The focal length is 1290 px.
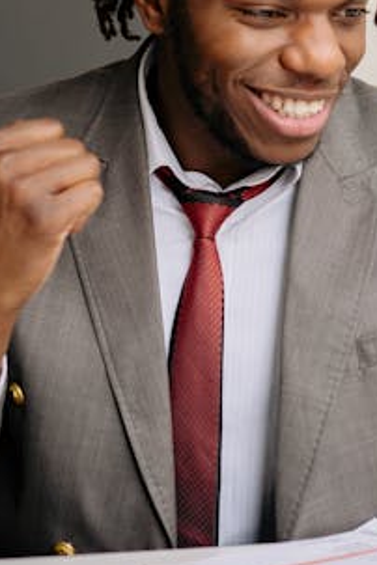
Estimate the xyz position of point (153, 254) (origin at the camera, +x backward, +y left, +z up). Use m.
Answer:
(-1.55, 0.04, 0.03)

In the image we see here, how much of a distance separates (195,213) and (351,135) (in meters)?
0.26

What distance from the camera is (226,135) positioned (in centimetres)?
165

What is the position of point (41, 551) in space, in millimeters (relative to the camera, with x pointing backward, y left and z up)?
(-1526, 167, -307)

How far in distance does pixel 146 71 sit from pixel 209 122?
0.16 metres

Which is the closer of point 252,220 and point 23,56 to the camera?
point 252,220

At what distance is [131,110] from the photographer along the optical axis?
1.69 m

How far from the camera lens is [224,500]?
1522 millimetres

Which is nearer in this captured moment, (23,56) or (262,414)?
(262,414)

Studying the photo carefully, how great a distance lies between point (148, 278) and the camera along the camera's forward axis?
5.04 ft

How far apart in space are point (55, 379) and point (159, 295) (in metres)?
0.16

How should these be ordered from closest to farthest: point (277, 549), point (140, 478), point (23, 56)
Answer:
1. point (277, 549)
2. point (140, 478)
3. point (23, 56)

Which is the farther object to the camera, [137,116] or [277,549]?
[137,116]

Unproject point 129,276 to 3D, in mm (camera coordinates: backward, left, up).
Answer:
(-1541, 69, 7)

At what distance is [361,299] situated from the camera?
1561 mm

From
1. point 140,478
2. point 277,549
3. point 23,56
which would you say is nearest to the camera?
point 277,549

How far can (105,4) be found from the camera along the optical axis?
192cm

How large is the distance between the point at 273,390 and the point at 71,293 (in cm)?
27

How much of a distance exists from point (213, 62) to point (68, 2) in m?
0.94

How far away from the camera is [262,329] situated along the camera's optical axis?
5.20ft

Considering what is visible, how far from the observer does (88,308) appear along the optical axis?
60.1 inches

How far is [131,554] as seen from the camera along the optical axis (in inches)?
45.5

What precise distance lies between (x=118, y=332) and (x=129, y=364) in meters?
0.05
